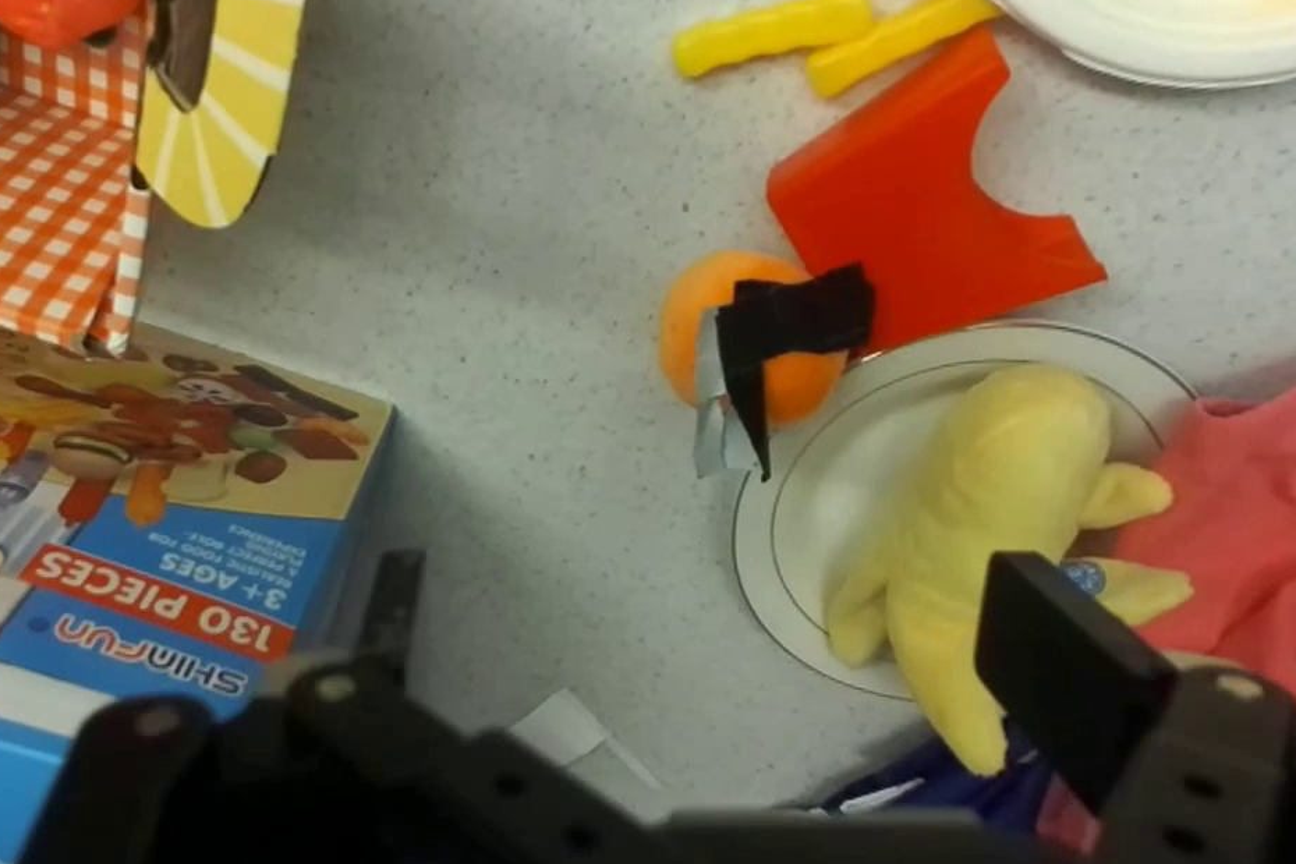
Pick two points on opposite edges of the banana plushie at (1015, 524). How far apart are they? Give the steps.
Actual span: about 10.5 cm
Edge pixels: (912, 687), (1100, 393)
Apparent span = sqrt((1100 - 912)^2 + (687 - 393)^2) = 349 px
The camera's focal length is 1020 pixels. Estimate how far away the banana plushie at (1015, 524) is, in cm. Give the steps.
Distance = focal length * actual span / apparent span = 1020 * 10.5 / 349 = 30.7 cm
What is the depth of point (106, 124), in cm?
31.5
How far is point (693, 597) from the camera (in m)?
0.40
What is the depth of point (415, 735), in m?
0.10
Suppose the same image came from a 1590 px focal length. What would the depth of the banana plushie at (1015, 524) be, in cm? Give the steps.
Distance = focal length * actual span / apparent span = 1590 * 10.5 / 349 = 47.8 cm
